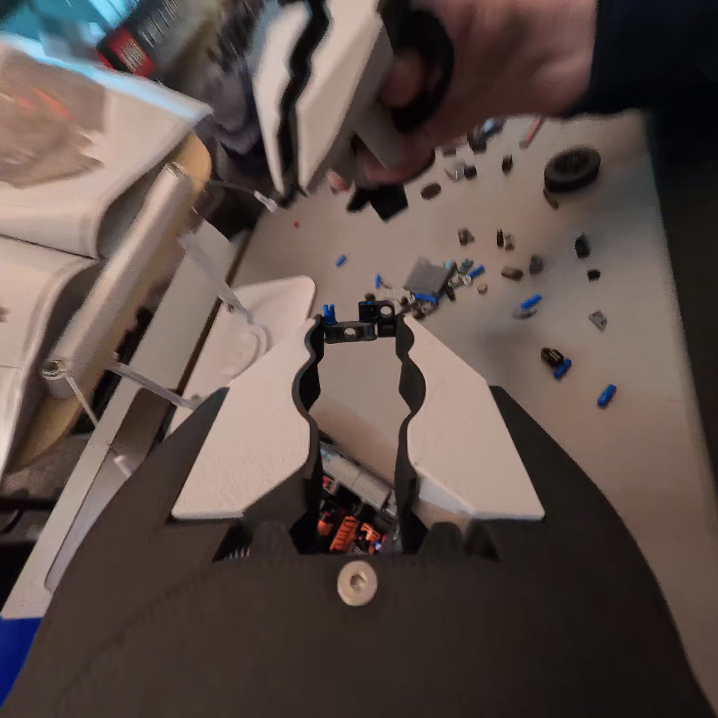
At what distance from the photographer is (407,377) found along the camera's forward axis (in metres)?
0.108

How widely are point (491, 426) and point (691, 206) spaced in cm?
28.0

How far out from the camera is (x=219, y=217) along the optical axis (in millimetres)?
535

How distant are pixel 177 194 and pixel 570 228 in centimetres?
34.3

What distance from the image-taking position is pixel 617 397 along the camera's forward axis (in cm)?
21.7

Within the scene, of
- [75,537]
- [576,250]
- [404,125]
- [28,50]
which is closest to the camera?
[404,125]

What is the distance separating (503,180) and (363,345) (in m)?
0.228

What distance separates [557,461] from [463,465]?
21 mm

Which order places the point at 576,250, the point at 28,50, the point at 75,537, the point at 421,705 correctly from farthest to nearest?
the point at 75,537 > the point at 28,50 > the point at 576,250 > the point at 421,705

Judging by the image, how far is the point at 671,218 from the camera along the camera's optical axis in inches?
9.43

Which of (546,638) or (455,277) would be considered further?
(455,277)

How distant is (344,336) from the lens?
139mm

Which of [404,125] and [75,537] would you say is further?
[75,537]

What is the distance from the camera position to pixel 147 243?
0.263 m

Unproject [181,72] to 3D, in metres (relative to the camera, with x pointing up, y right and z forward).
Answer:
(0.383, -0.236, 0.434)

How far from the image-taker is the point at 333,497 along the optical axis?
0.230 metres

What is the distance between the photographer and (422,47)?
0.137 m

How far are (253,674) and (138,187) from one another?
1.131 feet

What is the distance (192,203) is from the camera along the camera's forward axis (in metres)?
0.310

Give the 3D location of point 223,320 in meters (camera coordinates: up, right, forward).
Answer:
(0.056, -0.190, 0.464)

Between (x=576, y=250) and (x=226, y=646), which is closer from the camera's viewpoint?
(x=226, y=646)

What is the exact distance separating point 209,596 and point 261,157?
652mm

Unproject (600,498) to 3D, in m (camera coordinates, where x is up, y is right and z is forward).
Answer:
(-0.027, 0.047, 0.065)
